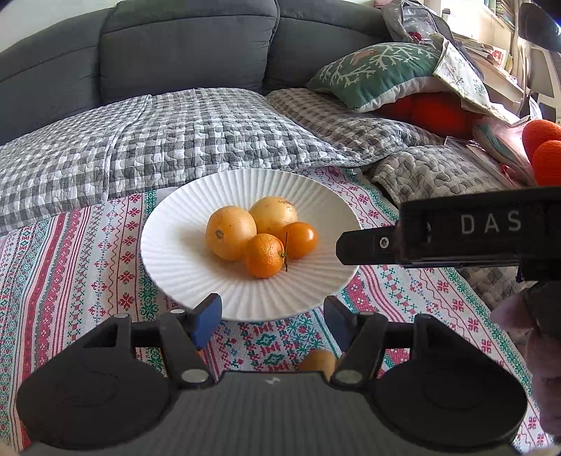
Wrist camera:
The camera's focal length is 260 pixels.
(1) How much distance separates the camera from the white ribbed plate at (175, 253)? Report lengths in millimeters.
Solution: 233 mm
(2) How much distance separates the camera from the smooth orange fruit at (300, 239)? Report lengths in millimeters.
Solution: 235 mm
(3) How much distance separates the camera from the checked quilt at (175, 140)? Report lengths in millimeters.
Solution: 356 mm
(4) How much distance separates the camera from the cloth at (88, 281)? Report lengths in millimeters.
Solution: 219 mm
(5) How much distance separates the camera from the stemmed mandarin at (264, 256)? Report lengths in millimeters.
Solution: 218 mm
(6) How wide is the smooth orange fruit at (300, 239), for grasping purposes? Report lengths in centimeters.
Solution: 3.1 cm
